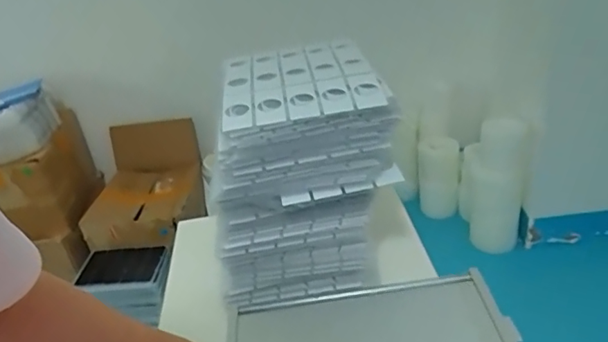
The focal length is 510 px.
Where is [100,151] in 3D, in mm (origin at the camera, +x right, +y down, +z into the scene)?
(-919, -89, 2320)

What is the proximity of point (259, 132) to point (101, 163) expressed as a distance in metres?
1.833

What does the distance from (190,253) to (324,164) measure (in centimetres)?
52.9

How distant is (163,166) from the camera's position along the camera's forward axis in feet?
7.205

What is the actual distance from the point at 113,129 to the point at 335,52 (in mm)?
1634

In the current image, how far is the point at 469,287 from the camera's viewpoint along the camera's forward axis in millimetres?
643

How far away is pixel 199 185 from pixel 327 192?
1.497 m

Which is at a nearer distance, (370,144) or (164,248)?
(370,144)

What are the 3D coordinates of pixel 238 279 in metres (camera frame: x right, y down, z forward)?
(-0.106, 0.175, 0.829)

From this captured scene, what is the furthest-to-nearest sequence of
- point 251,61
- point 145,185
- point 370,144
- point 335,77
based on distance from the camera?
point 145,185 → point 251,61 → point 335,77 → point 370,144

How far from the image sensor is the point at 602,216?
5.665 feet

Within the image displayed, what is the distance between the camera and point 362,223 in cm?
80.0

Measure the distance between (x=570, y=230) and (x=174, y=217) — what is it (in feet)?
4.522

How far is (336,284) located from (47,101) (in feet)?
5.314

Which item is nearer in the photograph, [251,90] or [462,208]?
[251,90]

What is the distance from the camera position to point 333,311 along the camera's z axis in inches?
31.57

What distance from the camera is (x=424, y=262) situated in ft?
3.209

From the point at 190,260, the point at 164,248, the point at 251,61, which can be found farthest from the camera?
the point at 164,248

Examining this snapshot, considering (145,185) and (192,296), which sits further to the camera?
(145,185)

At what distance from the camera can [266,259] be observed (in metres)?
0.824

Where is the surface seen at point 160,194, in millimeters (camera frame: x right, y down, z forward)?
(-589, 95, 2104)

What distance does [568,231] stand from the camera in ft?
5.786

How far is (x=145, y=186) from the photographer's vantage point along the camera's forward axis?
7.212ft
